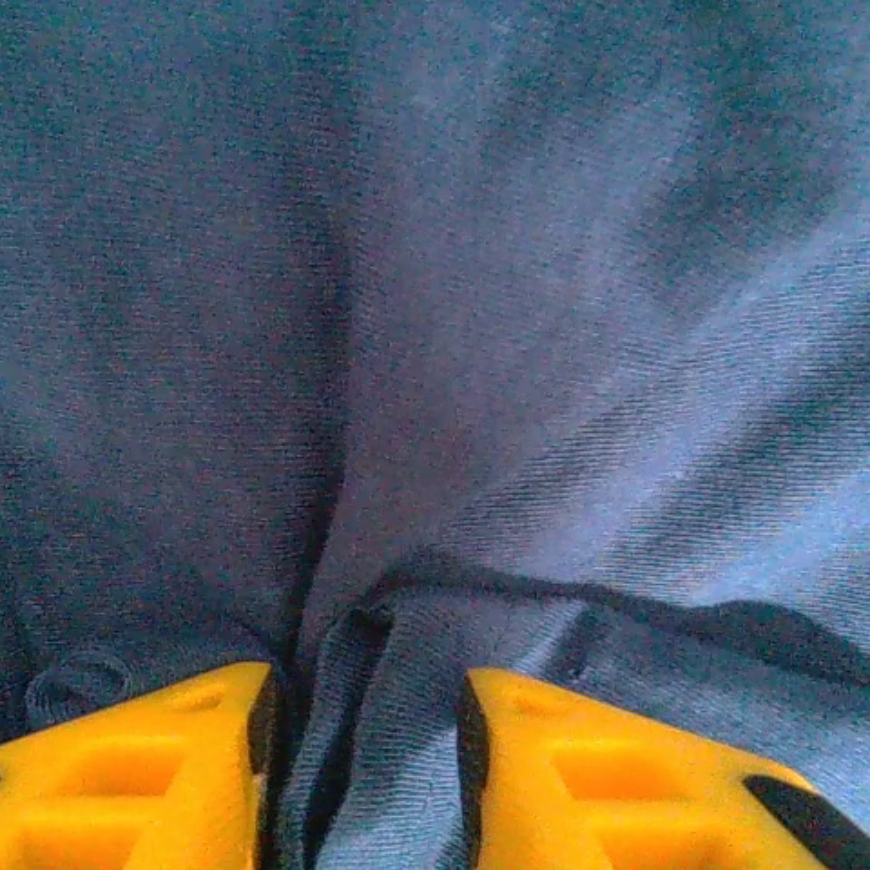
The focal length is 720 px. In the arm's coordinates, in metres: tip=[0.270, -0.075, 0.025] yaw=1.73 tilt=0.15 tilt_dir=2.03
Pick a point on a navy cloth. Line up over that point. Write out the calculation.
Navy cloth: at (307, 336)
Where the gripper would land: (371, 701)
Offset right in the image: about -0.007 m
Offset up in the image: about 0.048 m
Image right, in the arm's axes = (cos(yaw), sin(yaw)) = (cos(1.73), sin(1.73)) = (-0.159, 0.987)
Image up, in the arm's axes = (-sin(yaw), cos(yaw)) = (-0.987, -0.159)
Move = offset right * image right + offset up * image up = -0.007 * (-0.159, 0.987) + 0.048 * (-0.987, -0.159) = (-0.046, -0.015) m
New position = tip + move = (0.270, -0.075) + (-0.046, -0.015) = (0.224, -0.090) m
Distance to move = sqrt((-0.046)^2 + (-0.015)^2) = 0.048 m
Lined up to begin with (within 0.02 m)? 0.048 >= 0.02, so no
